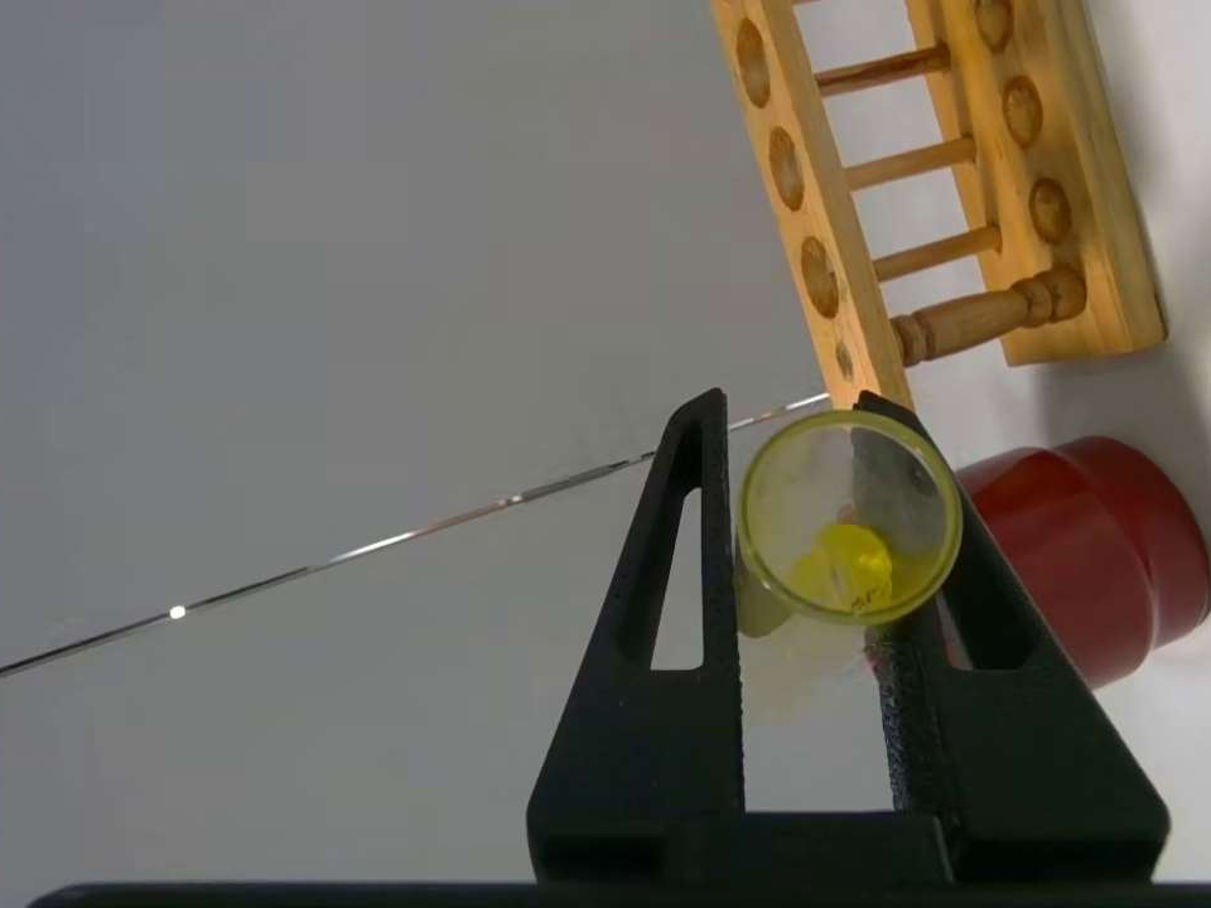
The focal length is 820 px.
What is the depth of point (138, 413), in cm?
36.8
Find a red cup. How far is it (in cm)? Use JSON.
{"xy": [1080, 506], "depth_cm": 23.7}
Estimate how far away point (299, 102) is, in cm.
37.4
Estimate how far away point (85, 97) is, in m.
0.353
